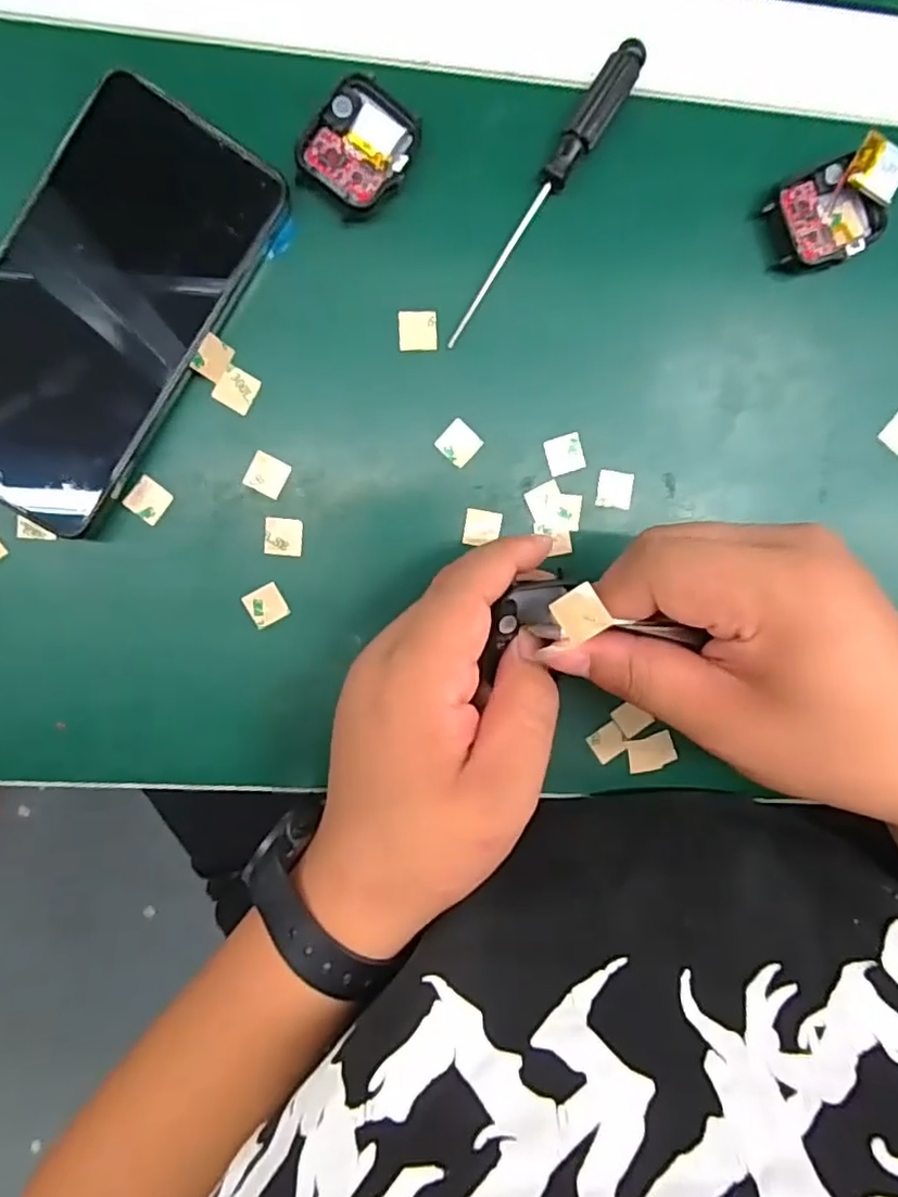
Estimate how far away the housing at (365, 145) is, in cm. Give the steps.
Edge pixels: (396, 101), (323, 191)
True span across the view ≈ 4.5 cm
Apparent span = √((396 - 323)² + (191 - 101)²) = 116 px
Focal length ≈ 670 px
Distance from the camera = focal length × true span / apparent span = 670 × 4.5 / 116 = 26.0 cm
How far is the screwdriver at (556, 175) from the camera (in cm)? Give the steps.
Edge pixels: (640, 42), (446, 343)
True span across the view ≈ 14.4 cm
Apparent span = √((640 - 446)² + (343 - 42)²) = 358 px
Distance from the camera = focal length × true span / apparent span = 670 × 14.4 / 358 = 26.9 cm
